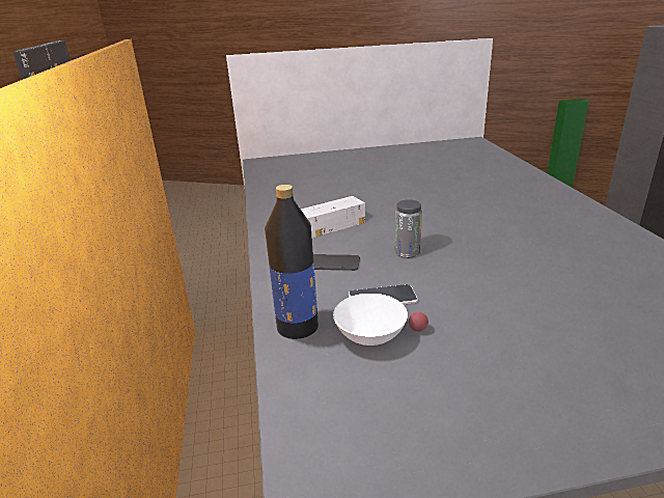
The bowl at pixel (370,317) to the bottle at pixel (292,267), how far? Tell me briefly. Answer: Somewhere around 22.4 cm.
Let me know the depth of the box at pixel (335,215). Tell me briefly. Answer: Depth: 141.3 cm.
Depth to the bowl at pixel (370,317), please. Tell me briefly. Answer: Estimated at 103.3 cm.
